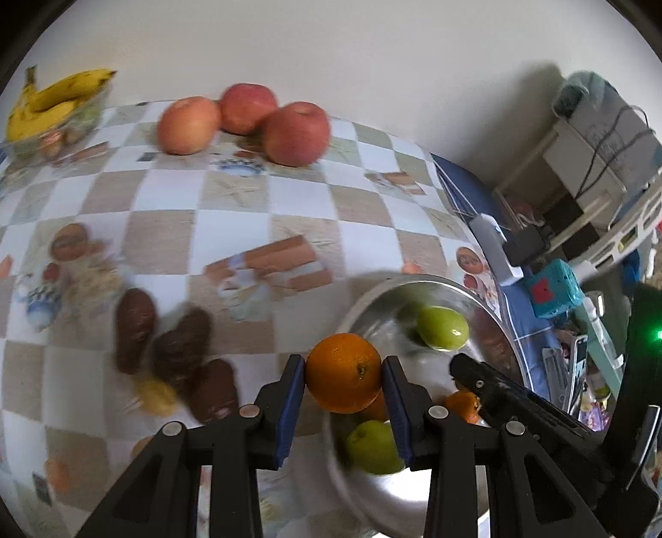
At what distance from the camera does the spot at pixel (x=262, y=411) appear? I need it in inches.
2.8 inches
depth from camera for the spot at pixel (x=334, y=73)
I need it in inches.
12.8 inches
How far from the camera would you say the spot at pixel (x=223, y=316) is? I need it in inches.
6.9 inches
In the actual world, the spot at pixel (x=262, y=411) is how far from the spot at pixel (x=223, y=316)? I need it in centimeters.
11.8 centimeters
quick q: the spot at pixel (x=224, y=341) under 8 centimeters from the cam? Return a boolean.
False
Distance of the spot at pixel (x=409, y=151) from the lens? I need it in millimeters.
404 millimeters
